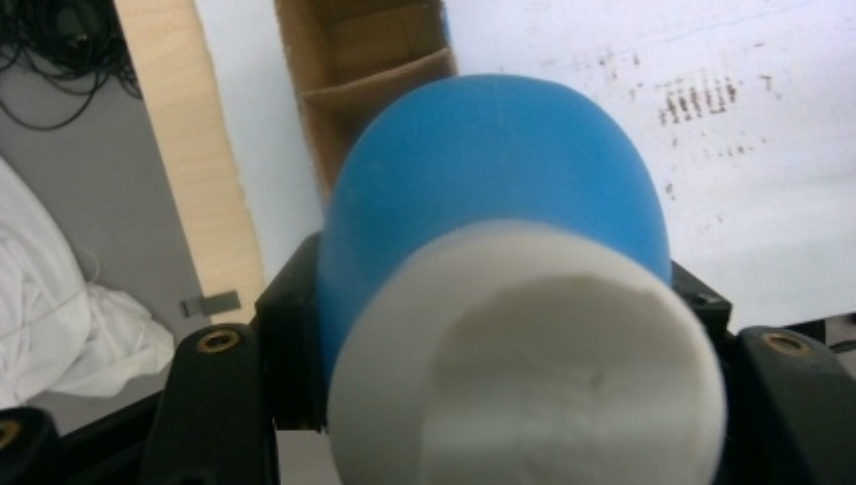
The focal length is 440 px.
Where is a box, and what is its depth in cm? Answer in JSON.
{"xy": [366, 45], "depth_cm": 41.8}
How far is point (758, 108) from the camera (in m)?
0.412
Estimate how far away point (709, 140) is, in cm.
41.8
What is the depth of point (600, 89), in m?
0.416
